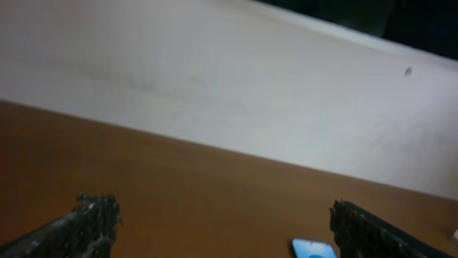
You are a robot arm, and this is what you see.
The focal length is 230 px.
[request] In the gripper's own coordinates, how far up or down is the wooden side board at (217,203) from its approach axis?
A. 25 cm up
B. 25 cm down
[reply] B
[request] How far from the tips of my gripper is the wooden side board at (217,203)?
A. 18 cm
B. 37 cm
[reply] B
